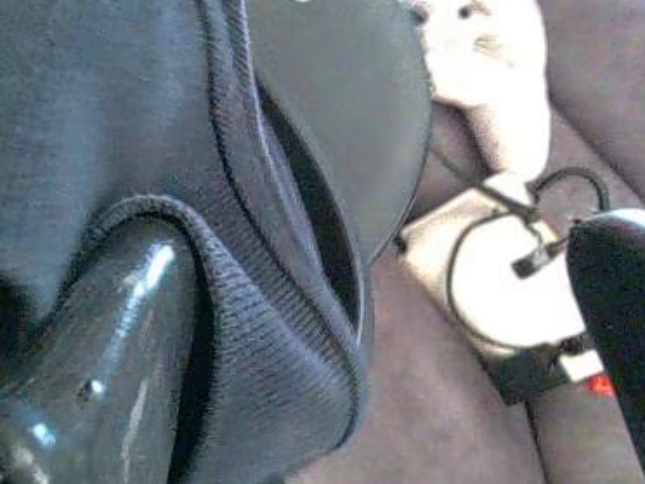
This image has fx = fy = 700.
What depth does the camera see the ribbed cuff located at (241, 365) at (mm)? Digits only.

95

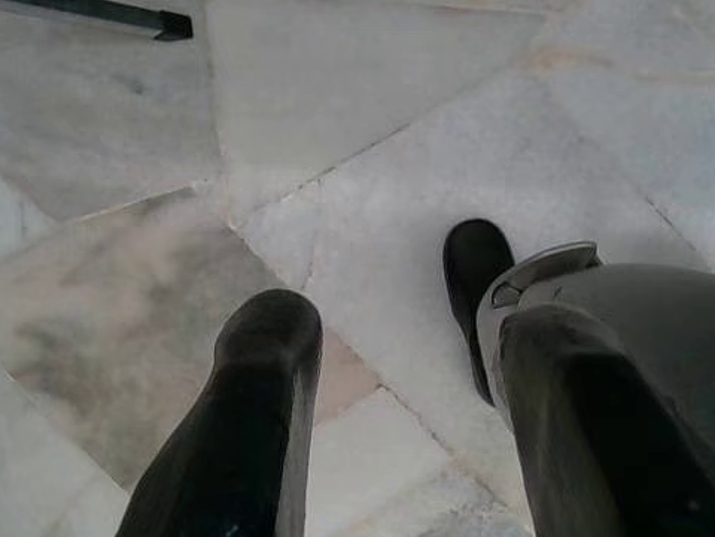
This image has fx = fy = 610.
What depth does the camera see the surface at (694, 221) at (mm)? Digits only.

590

